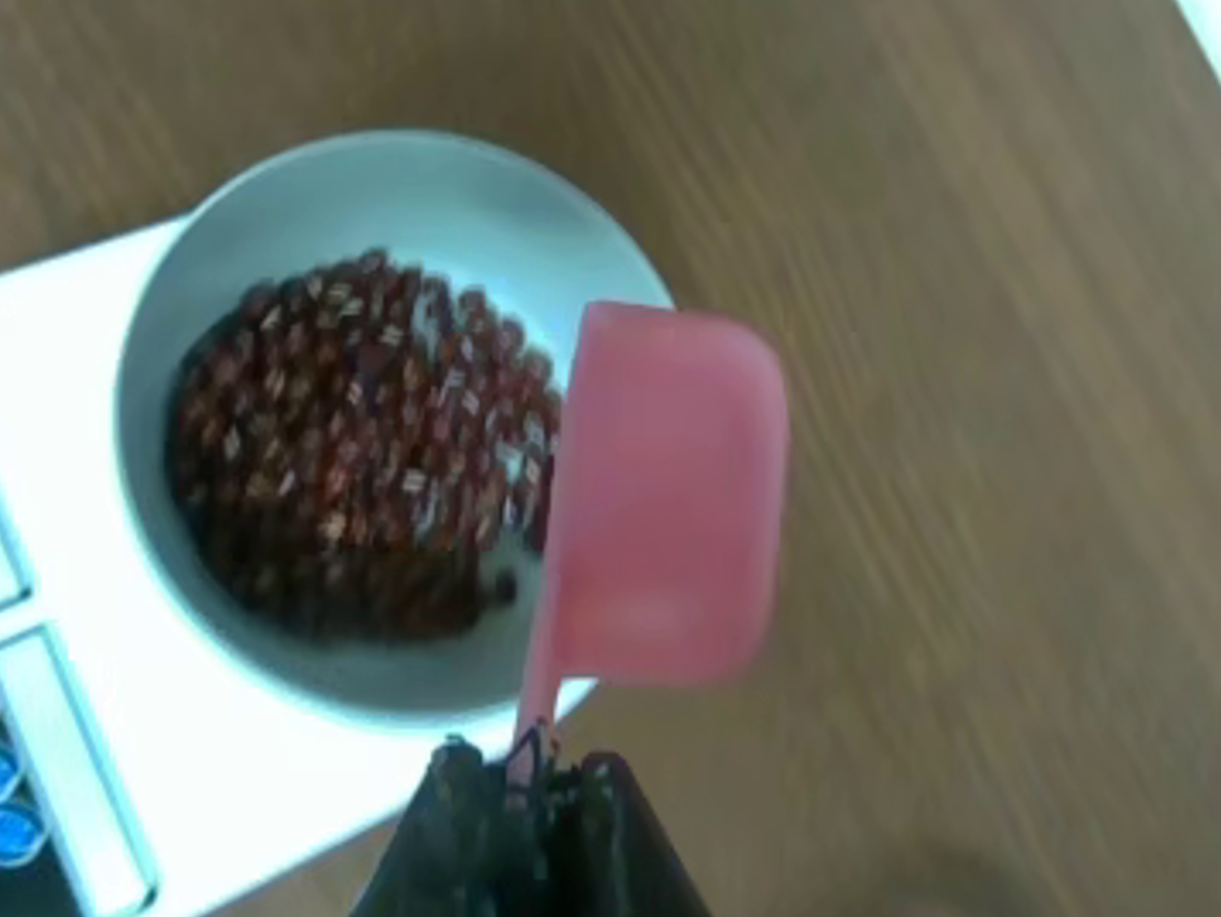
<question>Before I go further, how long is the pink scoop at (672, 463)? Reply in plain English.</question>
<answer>Looks like 3.8 cm.</answer>
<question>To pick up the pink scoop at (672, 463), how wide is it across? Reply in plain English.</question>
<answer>About 2.3 cm across.</answer>
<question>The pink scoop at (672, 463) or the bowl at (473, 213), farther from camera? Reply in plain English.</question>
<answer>It would be the bowl.</answer>
